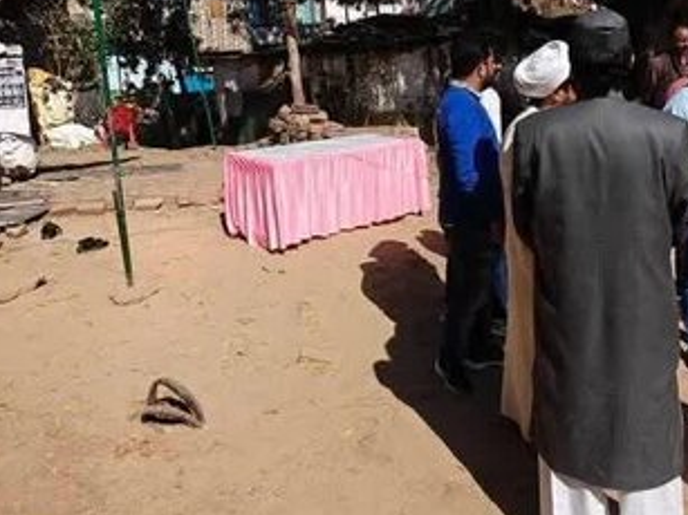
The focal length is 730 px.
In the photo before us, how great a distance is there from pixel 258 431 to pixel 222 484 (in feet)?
1.61

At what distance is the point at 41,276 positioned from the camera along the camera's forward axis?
6.44 metres

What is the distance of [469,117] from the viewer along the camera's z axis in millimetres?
3713

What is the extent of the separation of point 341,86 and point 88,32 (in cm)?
610

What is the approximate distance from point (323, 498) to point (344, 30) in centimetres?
1693

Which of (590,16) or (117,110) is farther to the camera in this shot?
(117,110)

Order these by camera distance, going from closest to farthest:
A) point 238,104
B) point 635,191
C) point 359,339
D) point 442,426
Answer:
point 635,191 < point 442,426 < point 359,339 < point 238,104

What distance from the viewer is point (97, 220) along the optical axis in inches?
315

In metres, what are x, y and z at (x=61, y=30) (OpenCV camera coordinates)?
(-6.45, -5.28, 16.64)

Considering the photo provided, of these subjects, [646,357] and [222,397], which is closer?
[646,357]

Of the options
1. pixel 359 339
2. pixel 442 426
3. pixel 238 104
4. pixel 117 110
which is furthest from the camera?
pixel 238 104

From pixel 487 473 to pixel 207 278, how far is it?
3332mm

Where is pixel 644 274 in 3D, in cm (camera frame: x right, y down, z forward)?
(99, 5, 239)

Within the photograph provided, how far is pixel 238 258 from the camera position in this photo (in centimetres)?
662

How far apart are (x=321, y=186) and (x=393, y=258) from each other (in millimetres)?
986

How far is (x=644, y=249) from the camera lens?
7.81 feet

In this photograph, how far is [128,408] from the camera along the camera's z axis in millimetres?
4330

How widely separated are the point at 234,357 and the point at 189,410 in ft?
2.62

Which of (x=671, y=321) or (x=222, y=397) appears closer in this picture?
(x=671, y=321)

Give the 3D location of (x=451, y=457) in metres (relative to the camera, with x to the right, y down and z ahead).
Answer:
(0.52, 0.92, 3.65)

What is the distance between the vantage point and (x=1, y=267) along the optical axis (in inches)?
266

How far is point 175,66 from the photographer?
61.6 ft

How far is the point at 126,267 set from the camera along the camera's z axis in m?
6.08
